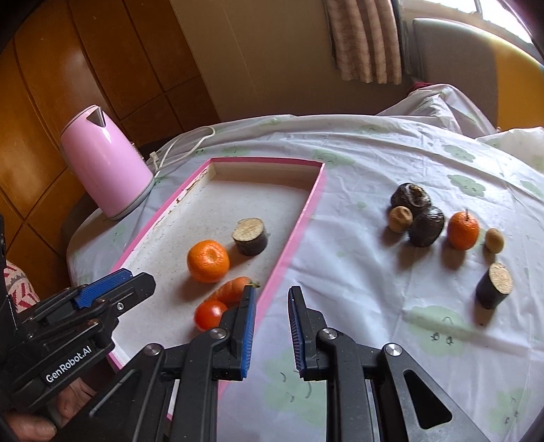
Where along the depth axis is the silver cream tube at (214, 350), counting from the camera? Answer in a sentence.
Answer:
This photo doesn't show any silver cream tube.
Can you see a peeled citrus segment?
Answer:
No
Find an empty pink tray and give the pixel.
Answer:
I don't see any empty pink tray in this image.
